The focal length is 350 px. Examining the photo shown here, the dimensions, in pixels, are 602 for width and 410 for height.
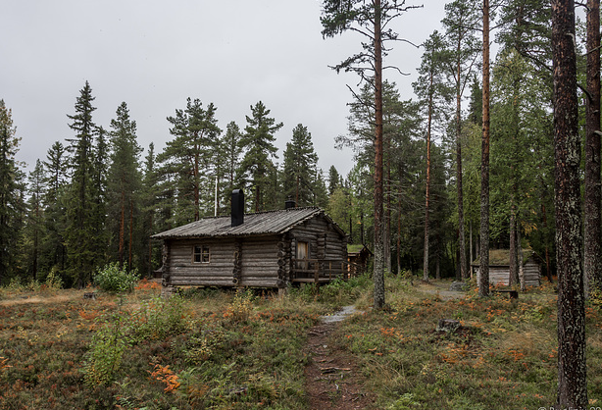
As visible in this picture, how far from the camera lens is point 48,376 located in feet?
26.4

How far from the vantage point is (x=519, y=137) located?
18.8m

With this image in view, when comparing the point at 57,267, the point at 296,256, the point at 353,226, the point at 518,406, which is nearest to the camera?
the point at 518,406

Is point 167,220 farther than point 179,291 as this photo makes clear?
Yes

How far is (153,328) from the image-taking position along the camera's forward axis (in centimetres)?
1059

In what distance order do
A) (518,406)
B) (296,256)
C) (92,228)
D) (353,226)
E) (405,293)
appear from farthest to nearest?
(353,226), (92,228), (296,256), (405,293), (518,406)

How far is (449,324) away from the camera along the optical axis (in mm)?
10277

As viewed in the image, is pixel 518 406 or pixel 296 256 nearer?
pixel 518 406

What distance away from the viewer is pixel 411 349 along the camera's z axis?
918 centimetres

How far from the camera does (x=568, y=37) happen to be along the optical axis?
586 centimetres

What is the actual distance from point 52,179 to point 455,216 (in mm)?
45762

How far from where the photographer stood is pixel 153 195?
40.0 metres

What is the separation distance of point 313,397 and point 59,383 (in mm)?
5655

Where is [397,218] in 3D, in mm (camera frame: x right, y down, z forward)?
(11027, 1508, 40035)

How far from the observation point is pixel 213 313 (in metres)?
14.2

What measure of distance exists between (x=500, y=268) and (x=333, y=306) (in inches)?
695

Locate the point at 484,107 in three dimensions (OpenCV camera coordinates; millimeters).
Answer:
(7679, -4073, 14610)

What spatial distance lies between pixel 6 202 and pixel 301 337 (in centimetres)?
3568

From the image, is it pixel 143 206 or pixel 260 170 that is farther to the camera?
pixel 143 206

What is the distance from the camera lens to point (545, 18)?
16.7 metres

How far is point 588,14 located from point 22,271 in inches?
2161

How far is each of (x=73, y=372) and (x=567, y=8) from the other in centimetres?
1241

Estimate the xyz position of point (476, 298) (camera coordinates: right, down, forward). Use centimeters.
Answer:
(705, 375, 1404)
